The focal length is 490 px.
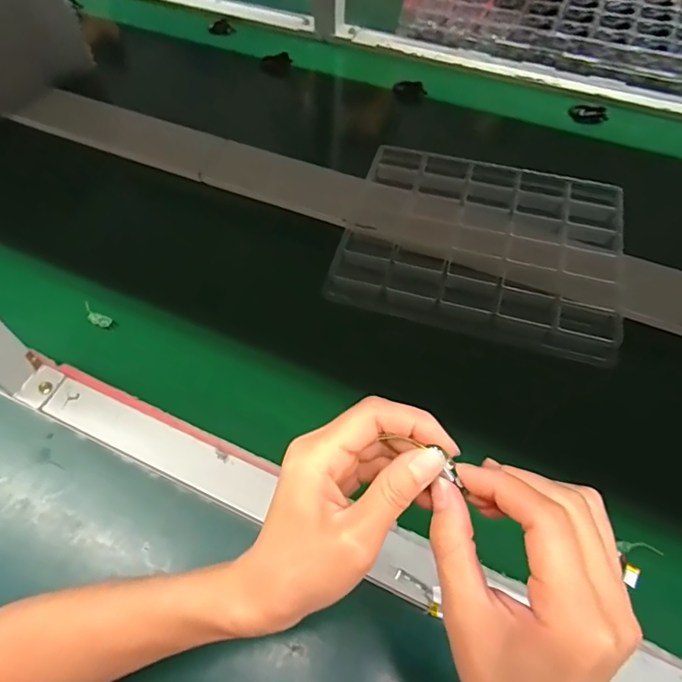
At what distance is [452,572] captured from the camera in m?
0.21

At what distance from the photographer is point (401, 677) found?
1.157 feet

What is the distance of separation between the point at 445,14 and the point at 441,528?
33.15 inches

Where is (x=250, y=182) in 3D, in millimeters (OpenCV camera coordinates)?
(-118, -207, 628)

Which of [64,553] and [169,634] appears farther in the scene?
[64,553]

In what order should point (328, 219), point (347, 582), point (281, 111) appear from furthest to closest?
1. point (281, 111)
2. point (328, 219)
3. point (347, 582)

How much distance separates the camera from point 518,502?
0.683ft

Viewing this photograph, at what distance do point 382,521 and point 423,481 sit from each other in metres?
0.03

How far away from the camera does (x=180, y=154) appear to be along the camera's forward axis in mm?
630

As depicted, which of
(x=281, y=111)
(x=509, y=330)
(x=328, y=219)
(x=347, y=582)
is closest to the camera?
(x=347, y=582)

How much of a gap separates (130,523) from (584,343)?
45.1 cm

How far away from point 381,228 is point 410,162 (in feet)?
0.35

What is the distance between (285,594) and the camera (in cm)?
21.6

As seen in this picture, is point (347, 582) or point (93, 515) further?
point (93, 515)

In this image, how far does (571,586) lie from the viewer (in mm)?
187

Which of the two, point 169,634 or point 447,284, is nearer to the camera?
point 169,634

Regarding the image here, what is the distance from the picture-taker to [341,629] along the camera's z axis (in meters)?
0.37

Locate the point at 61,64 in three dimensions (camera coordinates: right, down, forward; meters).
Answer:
(-0.390, -0.387, 0.659)

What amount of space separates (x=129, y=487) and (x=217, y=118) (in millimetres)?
715

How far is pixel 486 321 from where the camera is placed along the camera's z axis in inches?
19.76

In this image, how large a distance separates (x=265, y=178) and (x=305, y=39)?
33.9cm

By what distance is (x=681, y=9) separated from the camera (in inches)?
30.65

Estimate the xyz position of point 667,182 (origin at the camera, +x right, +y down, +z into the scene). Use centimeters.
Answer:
(67.1, -32.7, 104.7)
